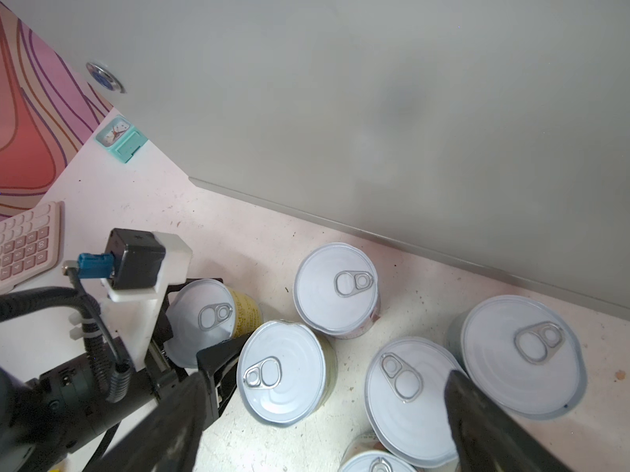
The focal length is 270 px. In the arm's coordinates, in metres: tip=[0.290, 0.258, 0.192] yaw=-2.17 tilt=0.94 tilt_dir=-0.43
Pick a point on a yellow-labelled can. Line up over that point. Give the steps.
Yellow-labelled can: pixel (203, 317)
Spot straight below the gripper: (361, 377)
Error right in the image ≈ -0.136 m
Error up in the image ≈ 0.049 m
Image right, in the arm's axes = (cos(yaw), sin(yaw)) = (cos(-2.17), sin(-2.17)) = (-0.564, -0.826)
Image up, in the arm's axes = (-sin(yaw), cos(yaw)) = (0.826, -0.564)
Move = error right × image right + error up × image up = -0.136 × (-0.564, -0.826) + 0.049 × (0.826, -0.564) = (0.117, 0.085) m
Goal = tip + move = (0.290, 0.258) + (0.117, 0.085) = (0.407, 0.343) m
Distance to move = √(0.117² + 0.085²) = 0.145 m
Lined up to begin with (within 0.02 m)? 0.145 ≥ 0.02, so no
